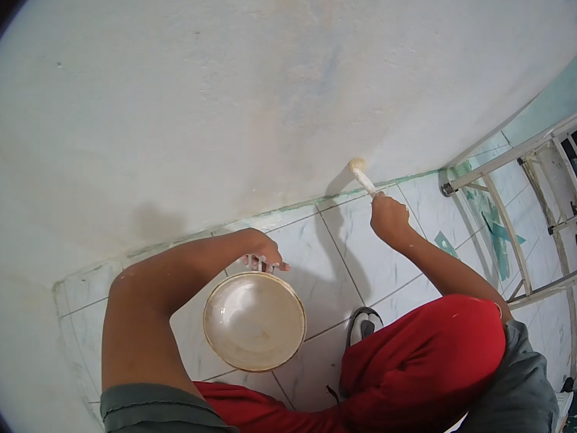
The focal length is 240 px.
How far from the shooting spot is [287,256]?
0.602 meters

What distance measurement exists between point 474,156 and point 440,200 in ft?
1.490

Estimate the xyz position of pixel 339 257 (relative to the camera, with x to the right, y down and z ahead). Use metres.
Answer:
(0.138, 0.110, 0.621)

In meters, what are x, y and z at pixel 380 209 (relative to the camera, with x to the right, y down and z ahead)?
(0.175, -0.015, 0.429)

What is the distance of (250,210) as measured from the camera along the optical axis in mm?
599

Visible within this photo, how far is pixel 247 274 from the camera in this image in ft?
1.315

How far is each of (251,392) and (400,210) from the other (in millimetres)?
393

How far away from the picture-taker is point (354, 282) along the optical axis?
1.962 feet

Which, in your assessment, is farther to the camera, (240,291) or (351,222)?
(351,222)

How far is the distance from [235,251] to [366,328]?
387 mm

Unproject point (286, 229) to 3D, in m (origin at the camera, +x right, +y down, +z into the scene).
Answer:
(-0.006, 0.034, 0.634)

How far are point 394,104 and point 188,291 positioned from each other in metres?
0.426

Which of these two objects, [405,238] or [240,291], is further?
[240,291]

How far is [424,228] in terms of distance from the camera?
0.682 m

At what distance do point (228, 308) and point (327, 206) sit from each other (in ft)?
1.271

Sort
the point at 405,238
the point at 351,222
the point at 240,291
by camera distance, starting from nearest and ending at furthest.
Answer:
1. the point at 405,238
2. the point at 240,291
3. the point at 351,222

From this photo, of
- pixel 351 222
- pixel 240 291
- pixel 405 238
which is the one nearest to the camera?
pixel 405 238

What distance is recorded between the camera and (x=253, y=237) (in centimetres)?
37.9

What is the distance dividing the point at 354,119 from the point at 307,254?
0.367 metres

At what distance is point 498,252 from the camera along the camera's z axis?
2.243 ft

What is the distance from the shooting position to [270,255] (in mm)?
420

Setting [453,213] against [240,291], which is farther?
[453,213]

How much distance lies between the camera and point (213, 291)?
1.235 feet
